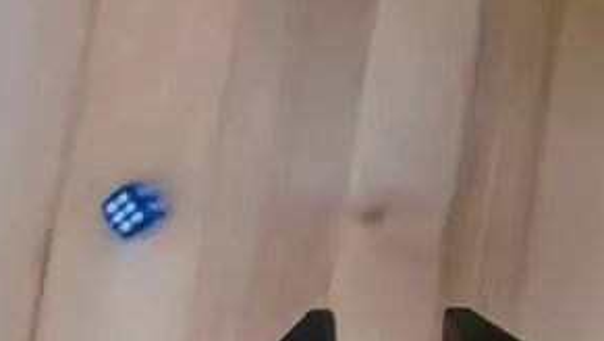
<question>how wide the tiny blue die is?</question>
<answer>2 centimetres</answer>
